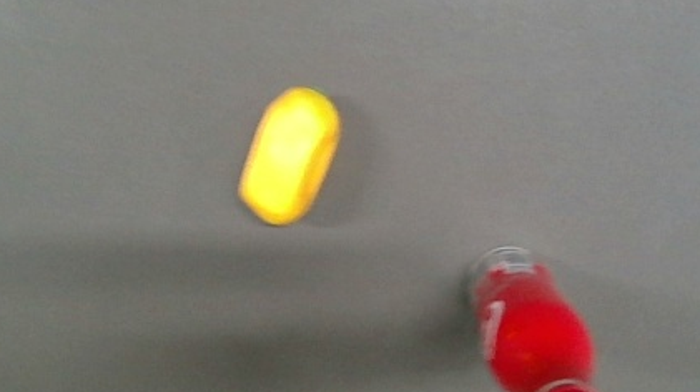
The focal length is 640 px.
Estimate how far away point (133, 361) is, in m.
0.429
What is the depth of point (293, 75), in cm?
39.2
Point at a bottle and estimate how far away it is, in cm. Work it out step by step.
Position in the image: (536, 339)
Endpoints: (500, 385), (586, 327)
Size in the image = √((586 − 500)² + (385 − 327)²) = 104 px
Actual size ≈ 4.7 cm
Depth = focal length × actual size ÷ size in the image = 640 × 4.7 ÷ 104 = 28.9 cm
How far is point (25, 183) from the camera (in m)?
0.409
